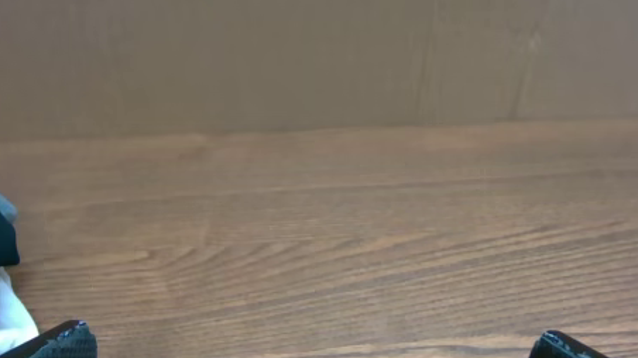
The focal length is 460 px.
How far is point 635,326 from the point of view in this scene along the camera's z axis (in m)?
0.32

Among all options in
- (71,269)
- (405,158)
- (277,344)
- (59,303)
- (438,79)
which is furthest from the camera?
(438,79)

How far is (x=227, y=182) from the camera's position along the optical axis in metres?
0.49

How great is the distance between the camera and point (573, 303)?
34.1 centimetres

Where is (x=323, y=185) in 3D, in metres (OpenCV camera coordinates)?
(0.005, 0.007, 0.493)

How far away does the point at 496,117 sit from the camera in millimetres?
653

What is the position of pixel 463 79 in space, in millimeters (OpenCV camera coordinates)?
(194, -133, 617)

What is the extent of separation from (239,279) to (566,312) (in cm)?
24.6

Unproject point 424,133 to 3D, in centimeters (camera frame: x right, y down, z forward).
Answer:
(14.1, -6.1, 61.9)

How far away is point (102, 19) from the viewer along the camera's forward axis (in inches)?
20.57

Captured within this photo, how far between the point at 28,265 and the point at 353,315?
267 mm

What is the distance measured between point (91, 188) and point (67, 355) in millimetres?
444

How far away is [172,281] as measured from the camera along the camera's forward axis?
35.7cm

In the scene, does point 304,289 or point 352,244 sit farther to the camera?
point 352,244

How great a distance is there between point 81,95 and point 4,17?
0.364ft

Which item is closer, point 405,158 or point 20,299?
point 20,299

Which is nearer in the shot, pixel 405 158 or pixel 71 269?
pixel 71 269

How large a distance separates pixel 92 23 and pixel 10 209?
285 mm

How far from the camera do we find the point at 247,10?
538 mm

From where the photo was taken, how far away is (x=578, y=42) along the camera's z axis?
611 millimetres

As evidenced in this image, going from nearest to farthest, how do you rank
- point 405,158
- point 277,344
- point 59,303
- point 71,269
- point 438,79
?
point 277,344
point 59,303
point 71,269
point 405,158
point 438,79

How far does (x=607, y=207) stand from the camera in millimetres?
459

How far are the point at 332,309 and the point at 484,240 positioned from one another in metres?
0.16
